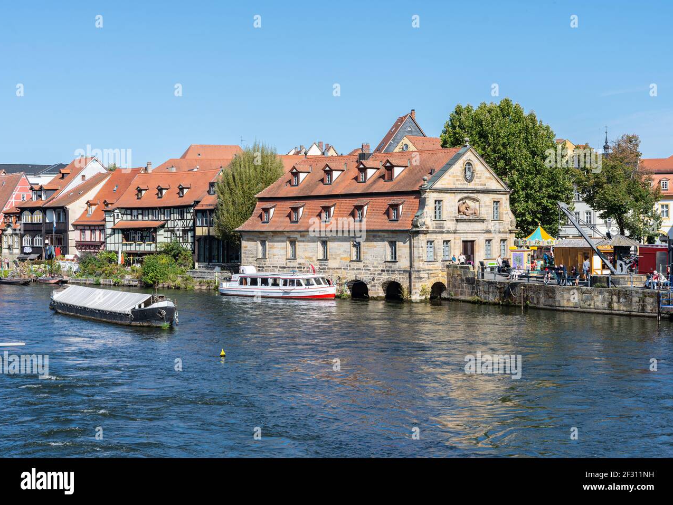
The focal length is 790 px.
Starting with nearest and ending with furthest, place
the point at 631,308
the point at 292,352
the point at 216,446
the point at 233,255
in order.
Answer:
1. the point at 216,446
2. the point at 292,352
3. the point at 631,308
4. the point at 233,255

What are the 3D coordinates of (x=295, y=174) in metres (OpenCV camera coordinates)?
(-3.56, -6.77, 67.88)

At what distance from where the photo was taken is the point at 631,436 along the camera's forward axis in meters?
21.6

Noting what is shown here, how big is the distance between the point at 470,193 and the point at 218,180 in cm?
2814

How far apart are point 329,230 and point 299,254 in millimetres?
3757

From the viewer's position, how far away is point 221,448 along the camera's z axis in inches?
813

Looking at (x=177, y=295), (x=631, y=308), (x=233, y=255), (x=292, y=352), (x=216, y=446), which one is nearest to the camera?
(x=216, y=446)

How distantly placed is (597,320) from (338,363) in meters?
18.8

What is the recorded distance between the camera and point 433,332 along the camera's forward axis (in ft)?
135

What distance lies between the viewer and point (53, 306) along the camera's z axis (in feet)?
179

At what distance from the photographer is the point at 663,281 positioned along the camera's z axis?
148 ft

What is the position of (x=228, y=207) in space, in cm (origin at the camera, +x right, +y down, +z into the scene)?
(-1010, -422, 7339)

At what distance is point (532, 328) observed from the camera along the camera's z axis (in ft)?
138

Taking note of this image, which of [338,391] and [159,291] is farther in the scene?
[159,291]

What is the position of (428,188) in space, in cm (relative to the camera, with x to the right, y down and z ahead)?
(656, -452, 5581)

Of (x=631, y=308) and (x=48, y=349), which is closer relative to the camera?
(x=48, y=349)

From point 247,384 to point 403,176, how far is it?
33886mm

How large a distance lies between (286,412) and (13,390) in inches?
410

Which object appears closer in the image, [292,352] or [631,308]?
[292,352]

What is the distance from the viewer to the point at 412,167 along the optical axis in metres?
60.4

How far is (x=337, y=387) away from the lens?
28234 millimetres

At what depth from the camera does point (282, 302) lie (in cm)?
5744

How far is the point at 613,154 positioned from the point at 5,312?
5588 centimetres
